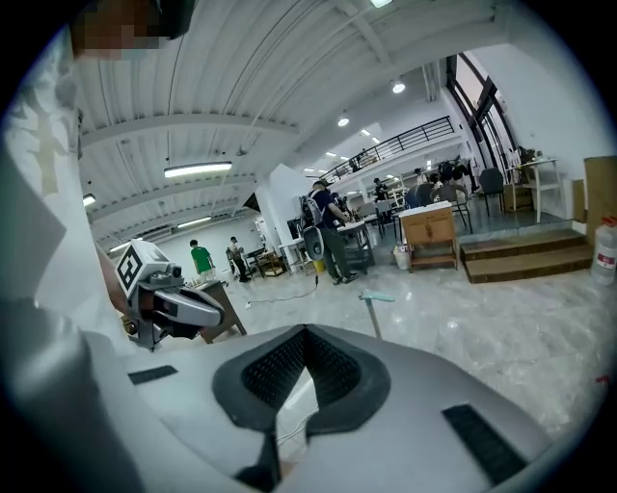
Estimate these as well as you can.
Q1. What's the z-distance of point column 312, row 322 from the camera (centimeters)?
A1. Maybe 146 cm.

Q2. Depth to point column 443, row 258, please. I need it in centimeters.
A2. It's about 140 cm away.

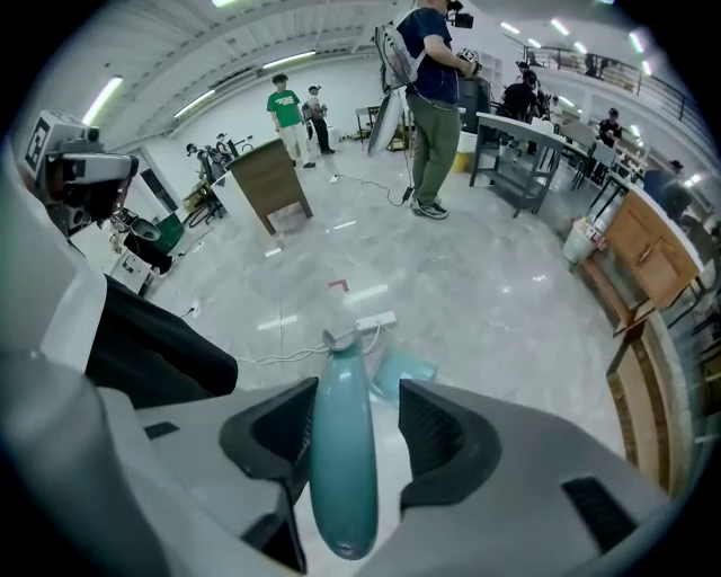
Q3. What's the z-distance of point column 410, row 278 from the camera (centimeters)?
A3. Maybe 93 cm.

Q4. Depth to point column 364, row 177, please. I need it in centimeters.
A4. It's about 187 cm away.

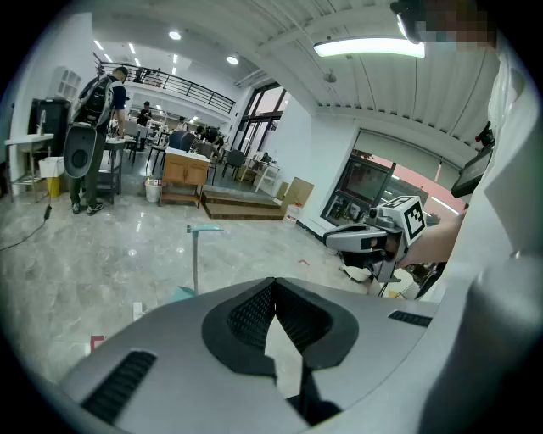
Q5. What's the z-distance of point column 206, row 217 from the camera (centimeters)?
A5. Maybe 169 cm.

Q6. Depth to point column 274, row 217, please. I need it in centimeters.
A6. It's about 257 cm away.

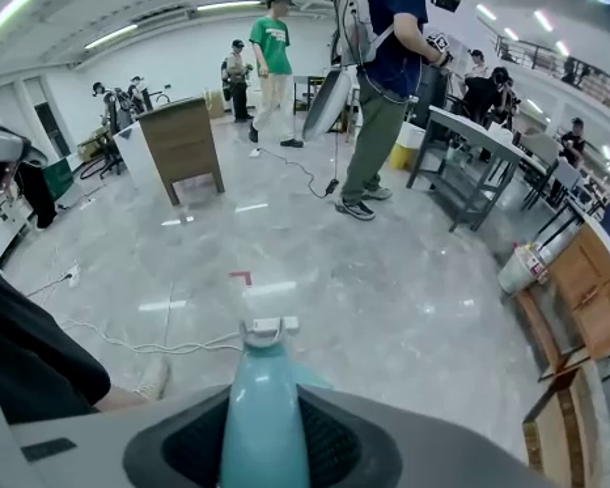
Q7. What's the z-distance of point column 190, row 348 from the camera (centimeters)?
A7. Maybe 67 cm.

Q8. Depth to point column 380, row 378, please. I need it in centimeters.
A8. It's about 67 cm away.

